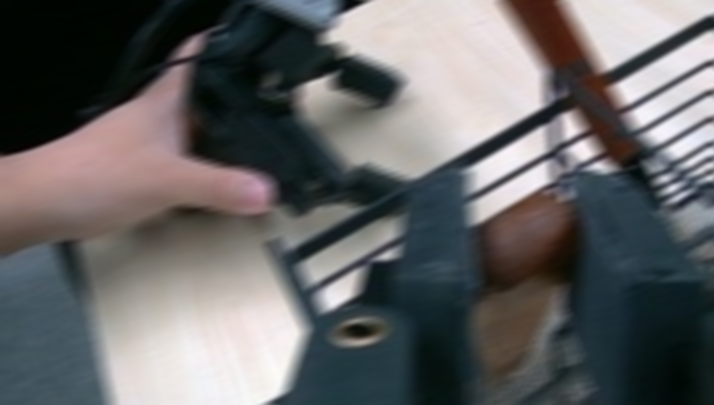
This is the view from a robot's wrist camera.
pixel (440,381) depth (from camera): 78 mm
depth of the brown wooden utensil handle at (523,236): 95 mm
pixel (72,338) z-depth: 1276 mm
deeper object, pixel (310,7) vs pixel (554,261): pixel (310,7)
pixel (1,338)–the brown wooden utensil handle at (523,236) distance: 1412 mm
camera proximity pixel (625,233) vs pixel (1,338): pixel (625,233)
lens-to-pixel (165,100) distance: 364 mm
